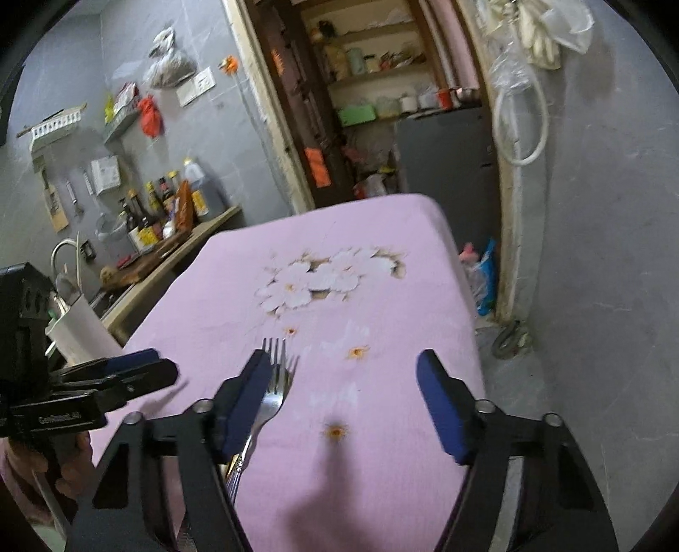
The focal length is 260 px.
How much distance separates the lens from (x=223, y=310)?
311 millimetres

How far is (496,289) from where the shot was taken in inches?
39.53

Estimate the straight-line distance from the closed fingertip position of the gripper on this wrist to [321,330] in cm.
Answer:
9.9

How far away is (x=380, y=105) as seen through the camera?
1596mm

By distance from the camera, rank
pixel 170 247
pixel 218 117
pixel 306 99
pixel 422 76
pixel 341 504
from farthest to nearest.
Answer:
pixel 422 76
pixel 306 99
pixel 218 117
pixel 170 247
pixel 341 504

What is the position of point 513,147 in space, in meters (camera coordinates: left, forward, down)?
(-0.509, 0.566, -0.410)

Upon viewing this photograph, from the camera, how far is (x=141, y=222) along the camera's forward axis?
0.768 metres

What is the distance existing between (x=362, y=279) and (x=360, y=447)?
0.591 ft

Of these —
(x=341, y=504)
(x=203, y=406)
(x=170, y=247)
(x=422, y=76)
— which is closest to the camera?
(x=203, y=406)

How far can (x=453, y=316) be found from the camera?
0.667 ft

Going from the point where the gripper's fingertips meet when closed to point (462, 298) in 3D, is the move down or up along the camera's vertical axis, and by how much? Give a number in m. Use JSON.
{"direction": "up", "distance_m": 0.025}

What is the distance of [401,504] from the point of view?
98mm

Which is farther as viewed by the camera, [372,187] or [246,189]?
[372,187]

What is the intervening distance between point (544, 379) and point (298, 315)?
0.969 m

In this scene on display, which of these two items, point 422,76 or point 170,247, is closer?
point 170,247

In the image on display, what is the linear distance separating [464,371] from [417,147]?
105.1 cm

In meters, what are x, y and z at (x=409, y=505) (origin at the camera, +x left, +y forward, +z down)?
(-0.036, 0.096, 0.114)

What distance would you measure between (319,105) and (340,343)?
1579 millimetres

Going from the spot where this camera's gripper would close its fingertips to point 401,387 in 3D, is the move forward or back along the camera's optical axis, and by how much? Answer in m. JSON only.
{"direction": "forward", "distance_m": 0.032}

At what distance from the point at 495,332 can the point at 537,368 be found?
263mm

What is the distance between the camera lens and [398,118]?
160.4cm

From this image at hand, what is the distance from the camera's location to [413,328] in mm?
199

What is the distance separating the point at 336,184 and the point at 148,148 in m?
1.084

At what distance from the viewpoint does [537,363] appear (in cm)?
77.0

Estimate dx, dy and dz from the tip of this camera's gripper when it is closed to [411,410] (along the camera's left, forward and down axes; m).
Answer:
(-0.042, 0.016, 0.040)

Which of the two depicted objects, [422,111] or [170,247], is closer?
[170,247]

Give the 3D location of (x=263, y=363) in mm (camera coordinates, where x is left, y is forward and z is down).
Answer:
(34, 107, 33)
